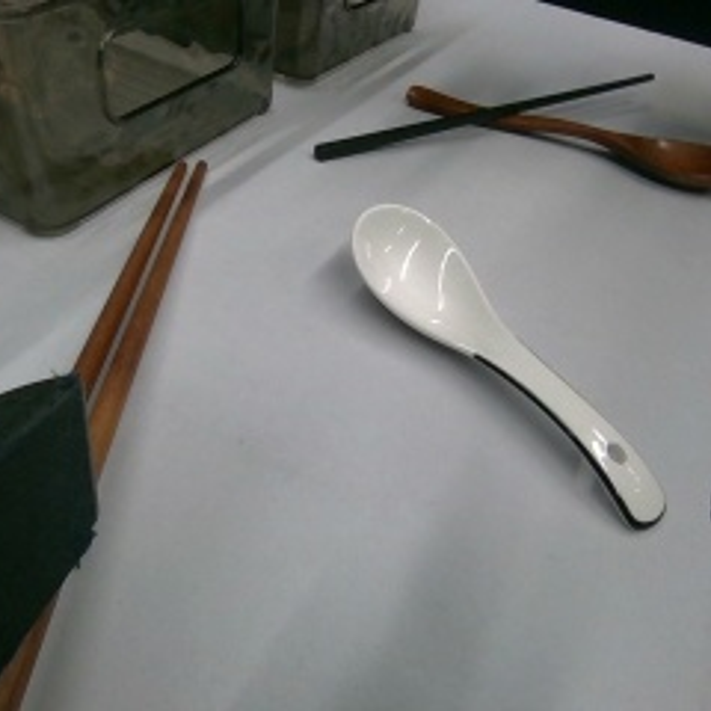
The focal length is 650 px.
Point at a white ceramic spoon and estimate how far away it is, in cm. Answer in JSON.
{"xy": [460, 312], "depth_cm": 21.7}
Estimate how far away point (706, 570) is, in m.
0.173
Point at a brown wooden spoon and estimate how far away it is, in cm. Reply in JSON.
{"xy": [635, 146], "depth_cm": 32.6}
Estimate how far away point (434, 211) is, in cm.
27.9
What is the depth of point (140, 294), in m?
0.211
